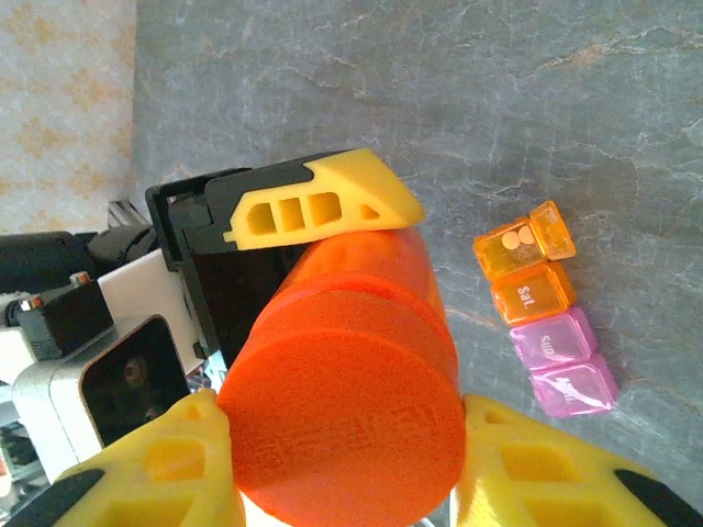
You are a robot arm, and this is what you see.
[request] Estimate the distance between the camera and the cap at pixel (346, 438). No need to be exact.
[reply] 8 cm
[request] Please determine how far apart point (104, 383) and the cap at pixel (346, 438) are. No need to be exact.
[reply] 8 cm
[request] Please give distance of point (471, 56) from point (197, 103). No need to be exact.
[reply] 34 cm
